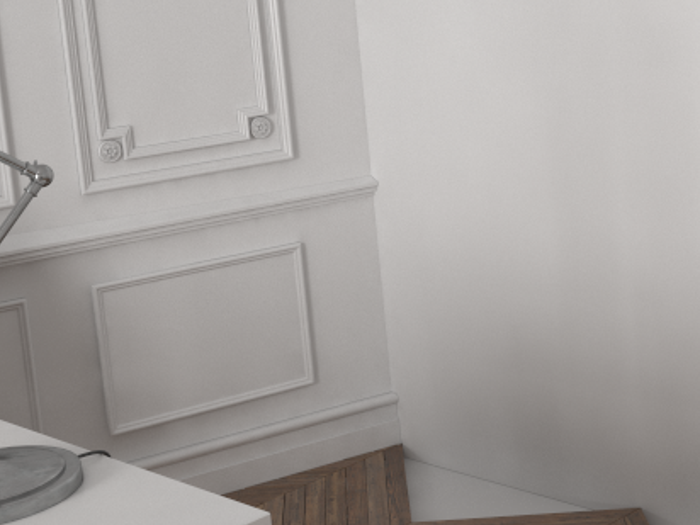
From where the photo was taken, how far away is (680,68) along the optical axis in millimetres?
3422

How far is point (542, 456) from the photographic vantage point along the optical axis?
406cm

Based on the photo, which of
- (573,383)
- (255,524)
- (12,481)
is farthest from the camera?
(573,383)

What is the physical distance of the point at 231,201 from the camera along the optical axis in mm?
4160

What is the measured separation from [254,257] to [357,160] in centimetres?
41

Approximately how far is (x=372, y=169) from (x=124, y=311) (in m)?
0.80

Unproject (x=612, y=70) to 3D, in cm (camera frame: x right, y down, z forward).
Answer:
(63, -46, 358)

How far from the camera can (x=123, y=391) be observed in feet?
13.5

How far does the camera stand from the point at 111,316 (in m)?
4.06

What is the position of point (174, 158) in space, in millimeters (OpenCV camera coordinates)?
(-465, -279, 4073)

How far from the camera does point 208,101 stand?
4088mm

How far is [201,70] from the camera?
407cm

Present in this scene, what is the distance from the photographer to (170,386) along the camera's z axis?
13.7ft

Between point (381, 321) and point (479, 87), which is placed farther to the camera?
point (381, 321)

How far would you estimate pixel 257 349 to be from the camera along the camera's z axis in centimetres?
427

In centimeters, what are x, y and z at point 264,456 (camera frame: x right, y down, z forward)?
(-23, 53, 431)

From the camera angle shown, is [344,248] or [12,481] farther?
[344,248]

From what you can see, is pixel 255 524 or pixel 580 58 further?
pixel 580 58

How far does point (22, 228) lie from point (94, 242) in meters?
0.18

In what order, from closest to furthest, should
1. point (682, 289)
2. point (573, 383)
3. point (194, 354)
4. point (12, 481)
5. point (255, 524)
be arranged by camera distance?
point (255, 524)
point (12, 481)
point (682, 289)
point (573, 383)
point (194, 354)

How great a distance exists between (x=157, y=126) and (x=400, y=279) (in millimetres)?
827

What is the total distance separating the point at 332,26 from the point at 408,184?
0.49 meters

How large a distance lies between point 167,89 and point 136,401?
2.73 feet
